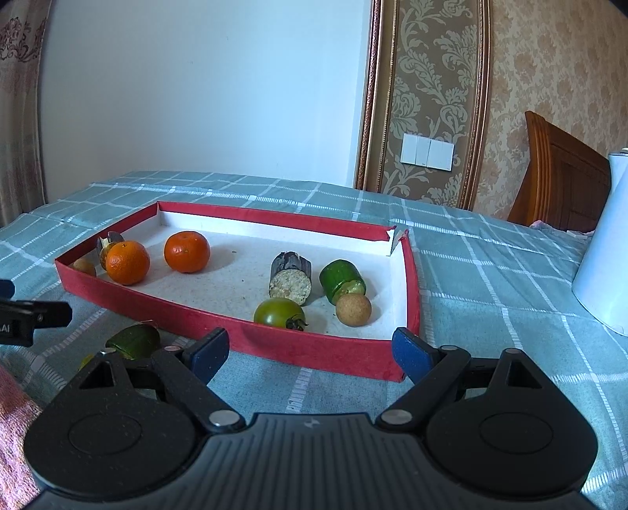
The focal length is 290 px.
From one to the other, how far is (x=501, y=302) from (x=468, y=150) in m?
0.711

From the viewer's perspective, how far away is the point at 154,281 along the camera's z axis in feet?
0.803

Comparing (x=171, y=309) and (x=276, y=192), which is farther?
(x=276, y=192)

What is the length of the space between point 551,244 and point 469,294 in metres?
0.396

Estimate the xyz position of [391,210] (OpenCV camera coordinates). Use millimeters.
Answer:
(142, -90, 501)

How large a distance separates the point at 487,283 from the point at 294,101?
741 millimetres

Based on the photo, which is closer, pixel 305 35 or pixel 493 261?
pixel 493 261

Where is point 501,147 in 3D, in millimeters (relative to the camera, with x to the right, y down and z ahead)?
(671, -402, 819)

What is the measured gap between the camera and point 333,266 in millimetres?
238

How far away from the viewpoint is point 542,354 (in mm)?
191

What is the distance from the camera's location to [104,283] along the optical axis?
180mm

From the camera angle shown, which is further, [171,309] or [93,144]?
[93,144]

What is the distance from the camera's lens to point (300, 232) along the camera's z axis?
13.11 inches

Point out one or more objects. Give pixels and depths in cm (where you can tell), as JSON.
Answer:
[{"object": "tan ball", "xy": [353, 309], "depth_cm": 20.8}, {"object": "white container", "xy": [605, 251]}, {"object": "green fruit", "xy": [136, 341], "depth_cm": 14.9}, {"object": "green tomato", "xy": [280, 313], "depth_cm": 18.3}, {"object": "green cylinder", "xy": [340, 281], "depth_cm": 22.6}, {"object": "wooden headboard", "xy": [557, 188], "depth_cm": 76.2}]

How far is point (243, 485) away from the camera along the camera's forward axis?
0.037m

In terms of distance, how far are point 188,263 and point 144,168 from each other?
79.7 cm

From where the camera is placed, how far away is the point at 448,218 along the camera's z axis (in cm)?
50.0

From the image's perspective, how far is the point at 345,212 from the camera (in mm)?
459
